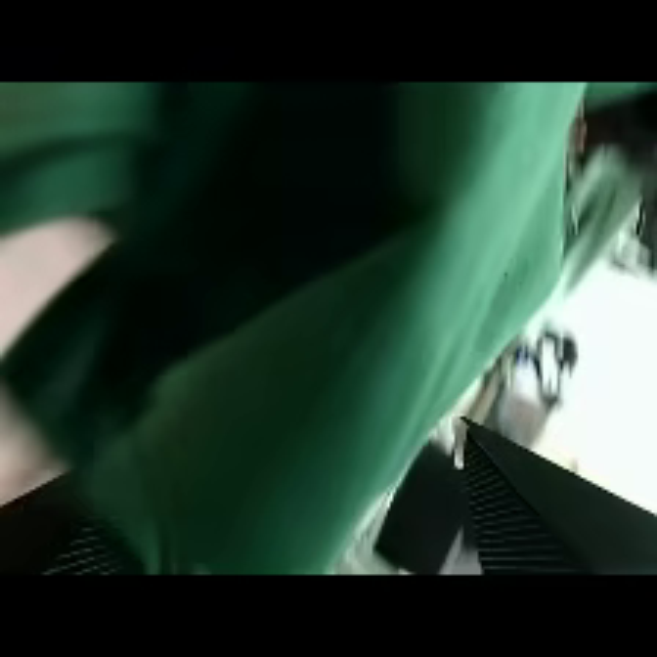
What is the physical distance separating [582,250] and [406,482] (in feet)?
1.143

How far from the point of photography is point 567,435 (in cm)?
324.6

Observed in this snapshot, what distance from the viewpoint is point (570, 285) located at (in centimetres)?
81.2

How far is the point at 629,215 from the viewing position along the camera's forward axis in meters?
0.761

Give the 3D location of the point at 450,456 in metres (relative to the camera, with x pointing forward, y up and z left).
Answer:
(0.669, -0.111, -0.137)

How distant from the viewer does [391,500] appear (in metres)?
0.652

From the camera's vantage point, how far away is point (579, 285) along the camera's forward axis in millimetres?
821

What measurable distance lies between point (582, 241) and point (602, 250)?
0.024 meters

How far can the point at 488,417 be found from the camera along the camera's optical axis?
307.8cm

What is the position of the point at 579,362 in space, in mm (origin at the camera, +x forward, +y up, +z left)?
(3176, -103, -1233)

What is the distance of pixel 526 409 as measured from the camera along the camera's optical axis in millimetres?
3033

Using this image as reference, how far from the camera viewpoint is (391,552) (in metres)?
0.674

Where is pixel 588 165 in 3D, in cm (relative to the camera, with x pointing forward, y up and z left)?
(73.1, 18.1, -29.3)

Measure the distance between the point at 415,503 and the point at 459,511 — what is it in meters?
0.041

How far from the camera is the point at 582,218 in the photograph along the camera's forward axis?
2.538ft
